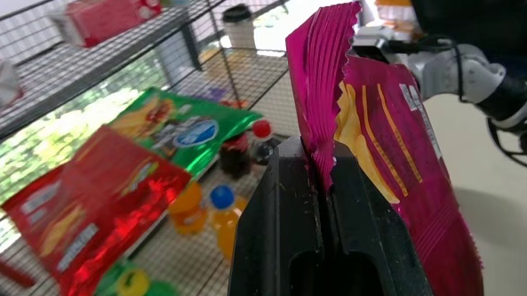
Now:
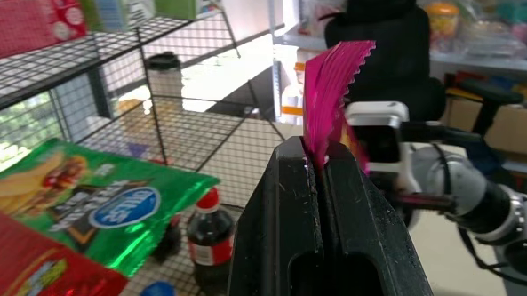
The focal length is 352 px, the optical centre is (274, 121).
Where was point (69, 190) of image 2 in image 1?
[162, 123]
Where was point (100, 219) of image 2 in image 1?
[180, 141]
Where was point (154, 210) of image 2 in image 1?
[213, 135]
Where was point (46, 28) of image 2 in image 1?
[135, 12]
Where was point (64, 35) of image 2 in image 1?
[147, 15]
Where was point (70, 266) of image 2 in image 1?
[160, 165]
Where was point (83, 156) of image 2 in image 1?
[171, 99]
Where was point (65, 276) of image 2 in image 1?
[157, 171]
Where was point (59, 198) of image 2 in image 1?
[156, 128]
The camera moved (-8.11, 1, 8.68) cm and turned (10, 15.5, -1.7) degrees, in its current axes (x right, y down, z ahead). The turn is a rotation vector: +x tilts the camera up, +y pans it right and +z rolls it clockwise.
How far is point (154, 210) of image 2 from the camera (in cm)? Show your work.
Same point in image 1: (213, 135)
Lens distortion: small
Without the rotation = (213, 135) rotated by (-10, -15.5, 1.7) degrees = (103, 199)
Shift in x = 103 − 154 = -51 px
Pixels from centre = 103 − 274 = -171 px
Depth = (focal length × move right − pixels from centre × move ahead) / shift = (352 × (-8.11) − (-171) × 8.68) / (-51) = (-2854.72 − (-1484.28)) / (-51) = -1370.44 / (-51) = 26.9 cm
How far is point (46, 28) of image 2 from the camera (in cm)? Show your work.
Same point in image 1: (135, 12)
Lens distortion: small
Without the rotation = (135, 12) rotated by (-10, -15.5, 1.7) degrees = (21, 59)
Shift in y = 59 − 28 = 31 px
Pixels from centre = 59 − 121 = -62 px
Depth = (focal length × move down − pixels from centre × move ahead) / shift = (352 × 1 − (-62) × 8.68) / 31 = (352 − (-538.16)) / 31 = 890.16 / 31 = 28.7 cm
